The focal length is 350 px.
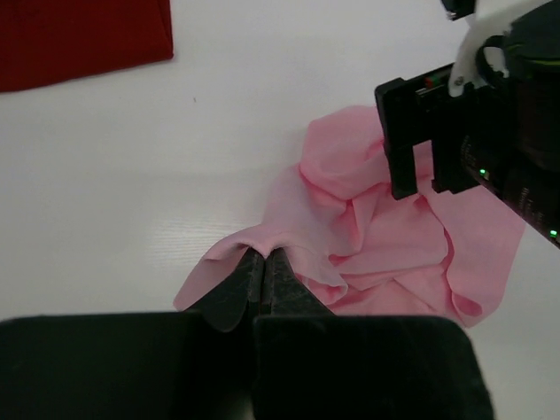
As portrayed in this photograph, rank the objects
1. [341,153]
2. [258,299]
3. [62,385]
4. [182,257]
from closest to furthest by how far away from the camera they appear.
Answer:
[62,385]
[258,299]
[341,153]
[182,257]

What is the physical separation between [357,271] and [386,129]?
6.52 inches

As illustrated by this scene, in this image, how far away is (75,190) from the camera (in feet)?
1.349

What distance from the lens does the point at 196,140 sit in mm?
428

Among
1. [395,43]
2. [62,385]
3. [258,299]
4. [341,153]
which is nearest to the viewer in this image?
[62,385]

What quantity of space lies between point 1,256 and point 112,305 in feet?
0.463

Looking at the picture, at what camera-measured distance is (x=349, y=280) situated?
0.366m

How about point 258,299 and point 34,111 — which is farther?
point 34,111

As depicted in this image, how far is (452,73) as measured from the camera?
0.681ft

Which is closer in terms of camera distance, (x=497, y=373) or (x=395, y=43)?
(x=497, y=373)

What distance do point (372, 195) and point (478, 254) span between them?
0.456 ft

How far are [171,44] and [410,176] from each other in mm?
344

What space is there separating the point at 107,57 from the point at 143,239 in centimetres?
22.9

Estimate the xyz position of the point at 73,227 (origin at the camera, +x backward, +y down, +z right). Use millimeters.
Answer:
(-403, 20, -241)

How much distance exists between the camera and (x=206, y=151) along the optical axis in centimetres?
42.6

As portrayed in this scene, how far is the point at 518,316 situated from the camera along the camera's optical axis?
1.309 ft

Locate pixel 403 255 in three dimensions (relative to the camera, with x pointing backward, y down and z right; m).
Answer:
(-0.363, 0.048, 0.130)

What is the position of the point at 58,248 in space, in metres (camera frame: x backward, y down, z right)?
(-0.398, 0.044, -0.255)

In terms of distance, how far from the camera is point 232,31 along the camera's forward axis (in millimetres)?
457

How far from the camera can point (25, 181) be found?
0.411 metres

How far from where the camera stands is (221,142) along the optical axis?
42.8cm

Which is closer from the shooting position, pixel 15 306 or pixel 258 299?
pixel 258 299

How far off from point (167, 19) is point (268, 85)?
15.7 centimetres
